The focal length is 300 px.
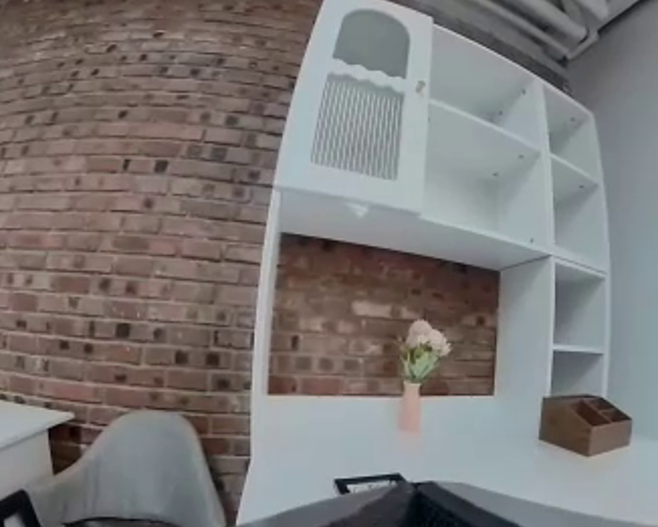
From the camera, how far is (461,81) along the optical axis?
95.3 cm

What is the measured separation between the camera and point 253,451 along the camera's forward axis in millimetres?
493

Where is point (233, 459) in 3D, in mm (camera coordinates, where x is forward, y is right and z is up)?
(749, -294, -523)

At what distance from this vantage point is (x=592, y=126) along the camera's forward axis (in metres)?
0.859

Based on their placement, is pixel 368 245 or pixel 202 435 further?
pixel 368 245

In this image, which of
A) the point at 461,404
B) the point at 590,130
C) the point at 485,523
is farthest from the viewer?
the point at 590,130

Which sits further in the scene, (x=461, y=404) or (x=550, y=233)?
(x=461, y=404)

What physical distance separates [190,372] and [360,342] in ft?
1.577

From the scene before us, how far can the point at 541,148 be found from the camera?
0.779 metres

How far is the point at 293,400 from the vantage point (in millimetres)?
733

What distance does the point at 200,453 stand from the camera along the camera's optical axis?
62.3cm

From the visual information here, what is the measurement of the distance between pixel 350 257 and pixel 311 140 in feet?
1.267

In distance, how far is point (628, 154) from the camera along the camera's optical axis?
33.85 inches

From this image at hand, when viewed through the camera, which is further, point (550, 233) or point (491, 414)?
point (491, 414)

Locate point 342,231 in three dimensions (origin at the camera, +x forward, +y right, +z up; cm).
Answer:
(79.8, 3.2, 8.3)

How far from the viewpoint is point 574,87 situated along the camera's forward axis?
48.97 inches

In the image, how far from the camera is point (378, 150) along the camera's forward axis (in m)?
0.650

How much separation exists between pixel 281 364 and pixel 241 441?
245mm

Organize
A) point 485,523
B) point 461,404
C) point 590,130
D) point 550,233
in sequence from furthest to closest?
point 590,130 → point 461,404 → point 550,233 → point 485,523

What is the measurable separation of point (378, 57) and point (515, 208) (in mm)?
588

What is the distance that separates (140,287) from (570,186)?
4.539 feet

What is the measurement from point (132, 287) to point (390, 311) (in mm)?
741

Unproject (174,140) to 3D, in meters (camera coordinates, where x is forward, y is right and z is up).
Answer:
(0.935, -0.475, 0.382)
